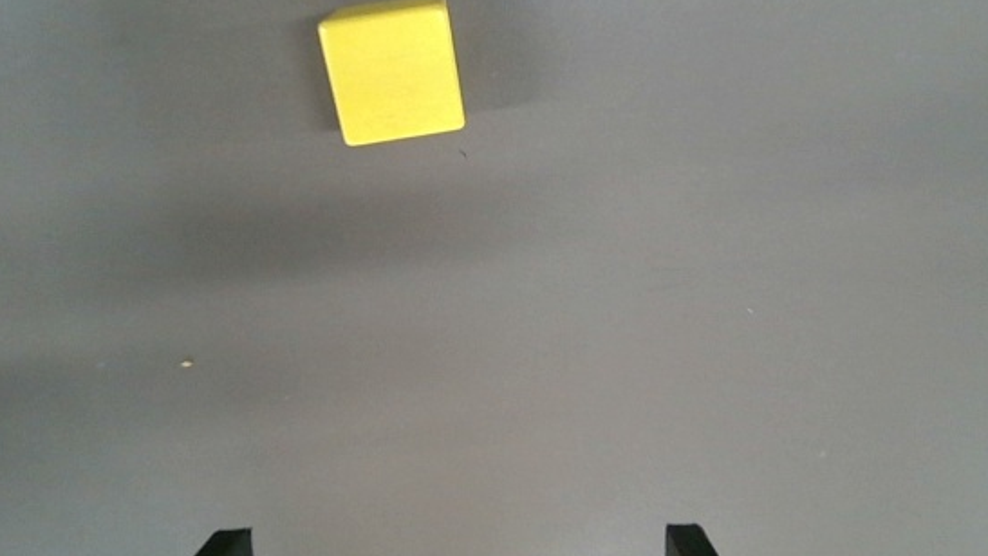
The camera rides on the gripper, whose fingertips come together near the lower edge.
sideways offset the yellow block at x=391, y=65 vs gripper
Roughly is fine.

Left by 3 centimeters.

How far ahead of the fingertips, along the gripper's axis, is the yellow block at x=391, y=65? Roughly is fine.

13 centimeters.

